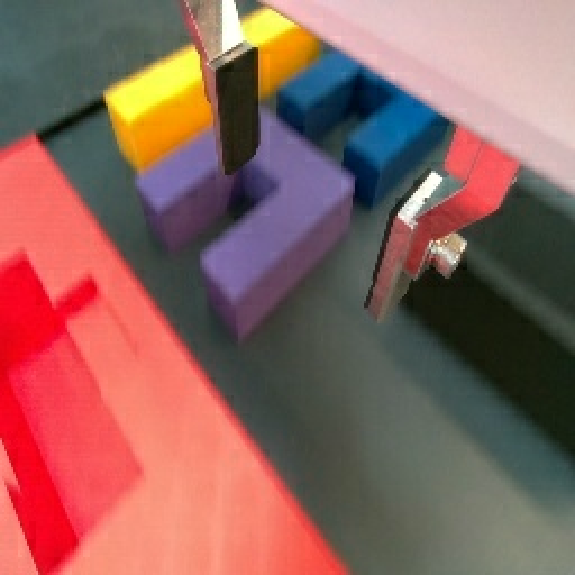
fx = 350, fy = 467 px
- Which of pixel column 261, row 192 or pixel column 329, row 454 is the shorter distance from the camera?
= pixel column 329, row 454
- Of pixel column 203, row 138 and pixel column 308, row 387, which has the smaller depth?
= pixel column 308, row 387
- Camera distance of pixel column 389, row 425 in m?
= 0.178
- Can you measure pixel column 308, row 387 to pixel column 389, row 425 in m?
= 0.043
